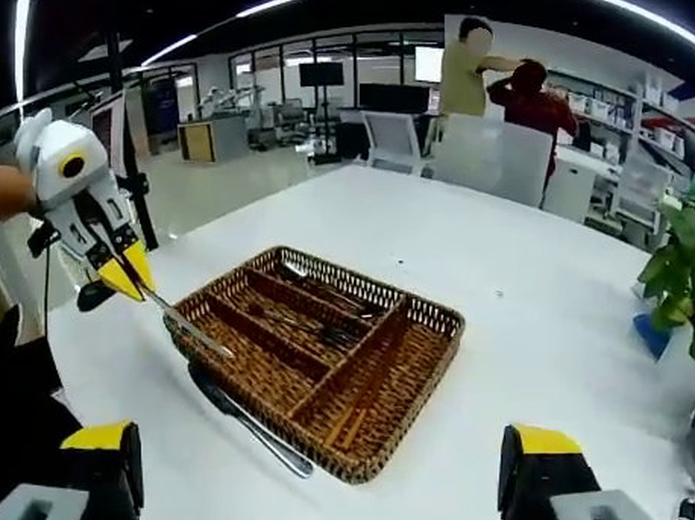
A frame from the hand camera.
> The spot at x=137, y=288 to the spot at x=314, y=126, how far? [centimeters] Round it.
559 centimetres.
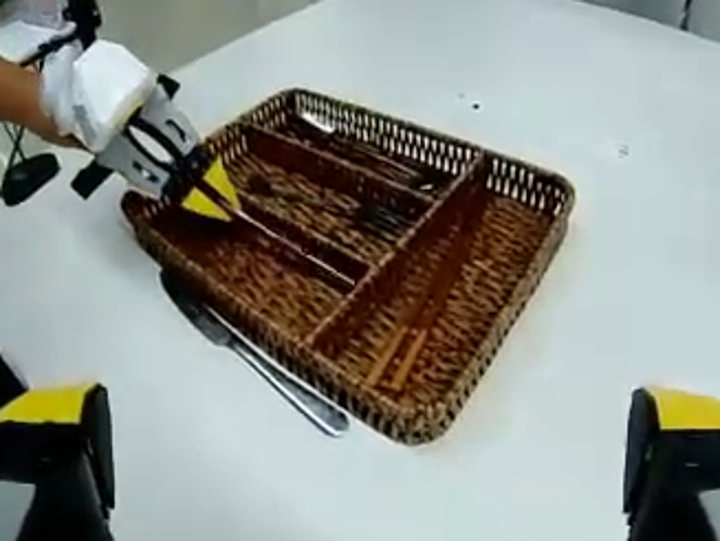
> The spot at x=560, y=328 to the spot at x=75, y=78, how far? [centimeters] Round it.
40 centimetres.
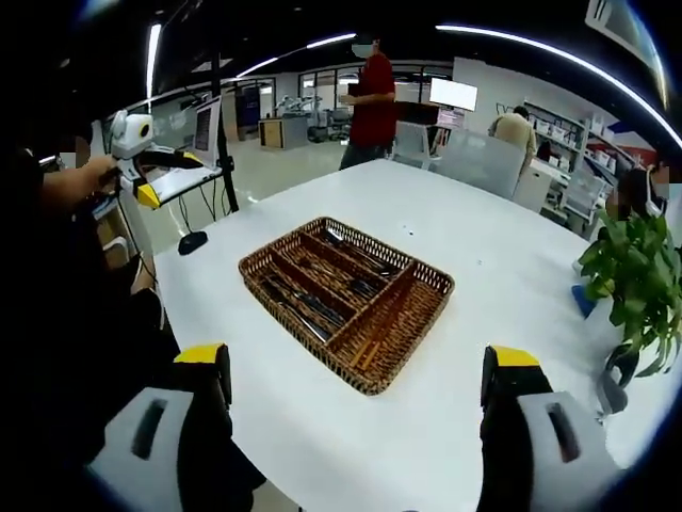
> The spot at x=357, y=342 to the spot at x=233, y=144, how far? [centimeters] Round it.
714 centimetres.
